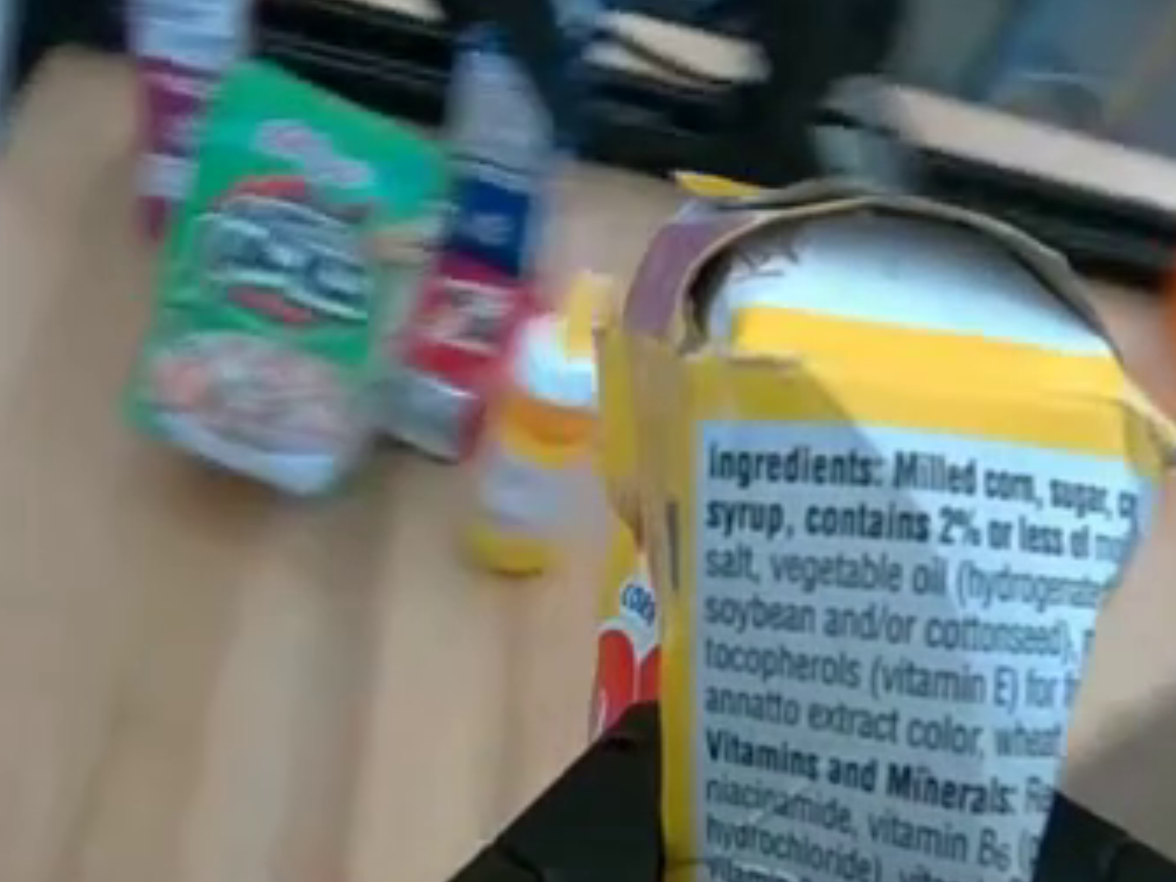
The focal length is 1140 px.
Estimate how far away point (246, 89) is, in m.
0.34
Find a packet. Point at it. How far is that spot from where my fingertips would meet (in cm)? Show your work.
Where the fingertips would meet: pixel (763, 746), depth ≈ 10.9 cm
Packet: pixel (309, 215), depth ≈ 35.2 cm
Forward = object depth − fingertip depth = 35.2 − 10.9 = 24.3 cm
Right of the fingertips ≈ -11.8 cm
Down from the fingertips ≈ -12.4 cm
Total distance = √(forward² + right² + down²) = √(24.3² + (-11.8)² + (-12.4)²) = 29.7 cm
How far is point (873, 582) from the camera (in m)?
0.07
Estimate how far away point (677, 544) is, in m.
0.08
